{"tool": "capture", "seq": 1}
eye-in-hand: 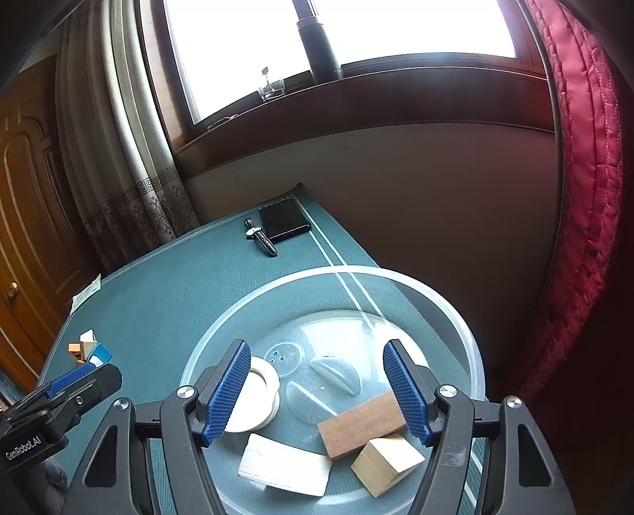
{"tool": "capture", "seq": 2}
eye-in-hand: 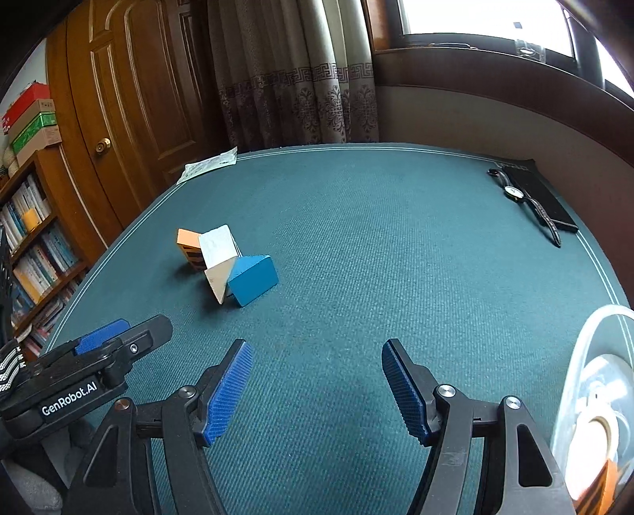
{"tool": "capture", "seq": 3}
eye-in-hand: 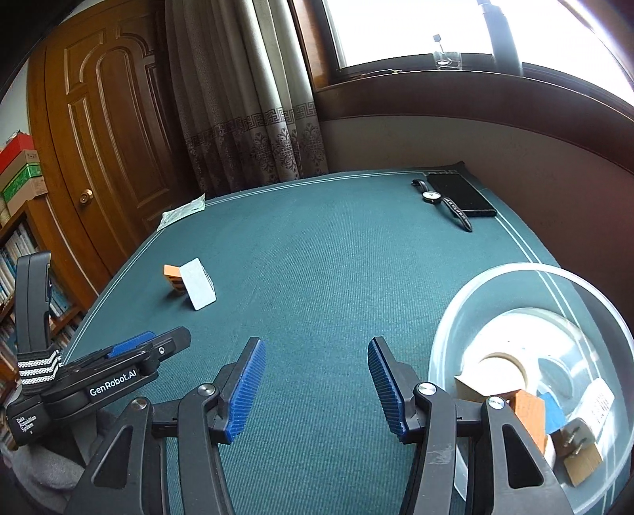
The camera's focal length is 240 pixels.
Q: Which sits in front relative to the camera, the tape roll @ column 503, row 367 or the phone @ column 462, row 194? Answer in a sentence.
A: That would be the tape roll.
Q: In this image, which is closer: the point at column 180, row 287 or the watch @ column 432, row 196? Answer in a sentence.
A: The closer one is the point at column 180, row 287.
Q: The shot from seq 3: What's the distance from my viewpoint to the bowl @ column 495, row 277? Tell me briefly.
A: Roughly 7 inches.
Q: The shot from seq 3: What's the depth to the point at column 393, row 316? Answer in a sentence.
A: The point at column 393, row 316 sits about 8 inches away.
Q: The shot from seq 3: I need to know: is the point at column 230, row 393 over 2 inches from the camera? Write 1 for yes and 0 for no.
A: 1
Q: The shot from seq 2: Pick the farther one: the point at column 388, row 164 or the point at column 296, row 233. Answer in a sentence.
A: The point at column 388, row 164 is the more distant one.
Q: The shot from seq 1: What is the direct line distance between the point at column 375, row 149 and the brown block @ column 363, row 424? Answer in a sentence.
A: I'd say 19 inches.
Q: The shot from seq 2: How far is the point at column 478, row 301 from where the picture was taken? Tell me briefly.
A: Looks like 6 inches.
